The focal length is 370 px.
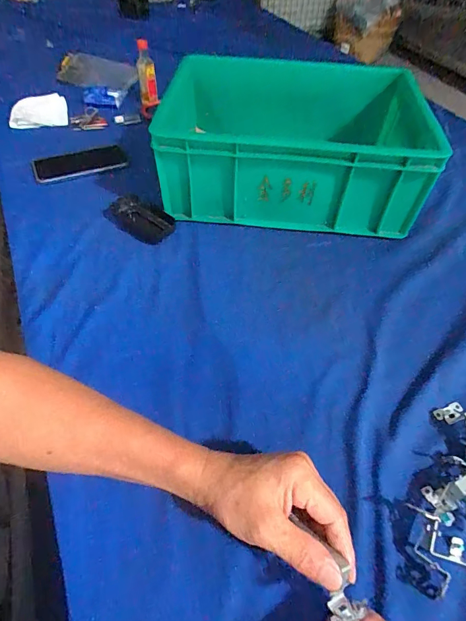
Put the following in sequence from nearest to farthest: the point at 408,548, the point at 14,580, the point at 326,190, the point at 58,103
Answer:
the point at 408,548, the point at 14,580, the point at 326,190, the point at 58,103

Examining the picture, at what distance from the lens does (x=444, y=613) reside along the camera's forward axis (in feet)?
0.975

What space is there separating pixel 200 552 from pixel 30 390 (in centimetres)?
20.0

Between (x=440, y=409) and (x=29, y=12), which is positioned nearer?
(x=440, y=409)

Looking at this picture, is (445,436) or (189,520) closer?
(189,520)

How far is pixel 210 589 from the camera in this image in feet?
0.993

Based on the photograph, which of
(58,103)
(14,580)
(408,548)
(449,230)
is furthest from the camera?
(58,103)

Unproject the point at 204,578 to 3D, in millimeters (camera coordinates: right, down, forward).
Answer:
(-23, 223, 307)

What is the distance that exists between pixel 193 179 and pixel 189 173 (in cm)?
1.2

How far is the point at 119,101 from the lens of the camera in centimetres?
85.9

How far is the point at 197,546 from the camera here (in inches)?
12.61

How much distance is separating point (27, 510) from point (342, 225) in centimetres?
55.7

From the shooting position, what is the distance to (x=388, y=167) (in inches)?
19.65

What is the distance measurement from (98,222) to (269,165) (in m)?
0.278

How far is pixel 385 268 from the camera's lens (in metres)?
0.542

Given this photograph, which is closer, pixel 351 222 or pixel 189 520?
pixel 189 520

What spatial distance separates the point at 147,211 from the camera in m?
0.585

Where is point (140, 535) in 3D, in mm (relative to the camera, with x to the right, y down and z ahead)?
(-81, 198, 325)

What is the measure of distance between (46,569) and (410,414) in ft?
1.415

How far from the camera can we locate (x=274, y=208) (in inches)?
22.67

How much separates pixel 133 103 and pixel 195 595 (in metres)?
0.946

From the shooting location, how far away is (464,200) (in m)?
0.645

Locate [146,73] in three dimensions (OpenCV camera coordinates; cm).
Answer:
(-19.8, -54.1, 84.5)
